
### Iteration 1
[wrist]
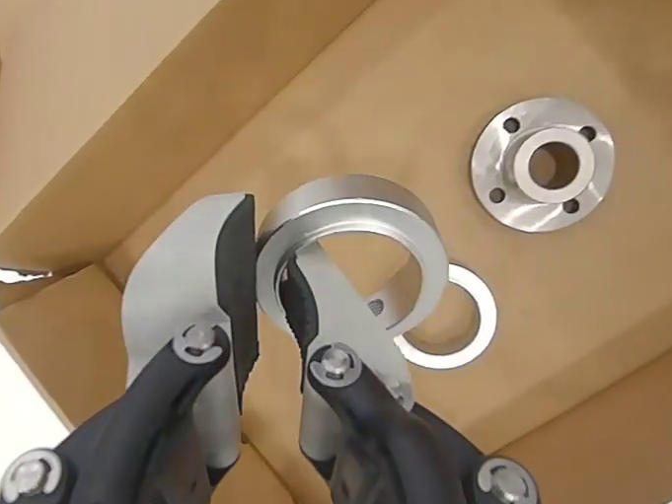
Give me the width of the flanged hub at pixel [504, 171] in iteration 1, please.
2.2 in

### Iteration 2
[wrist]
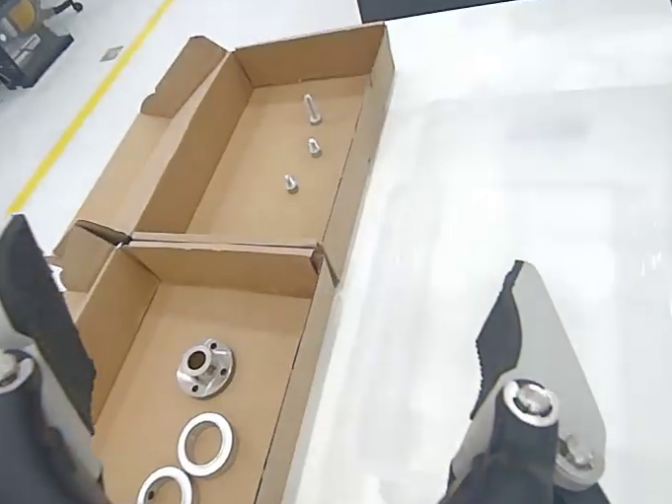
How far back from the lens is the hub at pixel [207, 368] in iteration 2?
16.3 in
